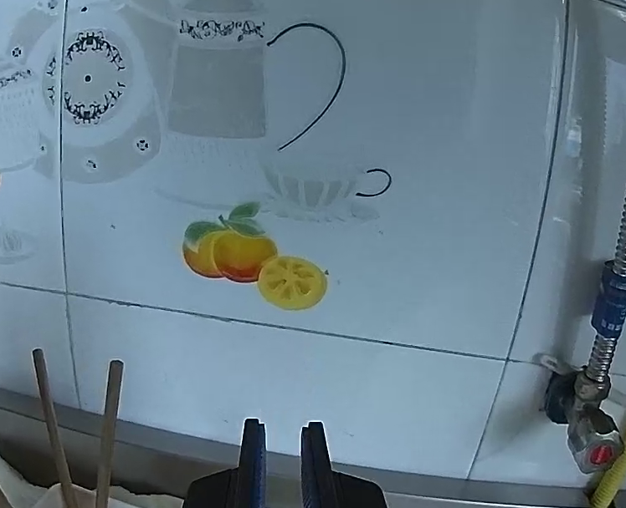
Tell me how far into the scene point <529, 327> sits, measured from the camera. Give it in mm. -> 329 millimetres
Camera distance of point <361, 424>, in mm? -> 367 millimetres
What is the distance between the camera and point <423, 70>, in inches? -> 11.6 inches
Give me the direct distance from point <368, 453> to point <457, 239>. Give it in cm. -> 17.7 centimetres
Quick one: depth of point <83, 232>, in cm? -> 35.2 centimetres
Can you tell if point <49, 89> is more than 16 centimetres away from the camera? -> yes
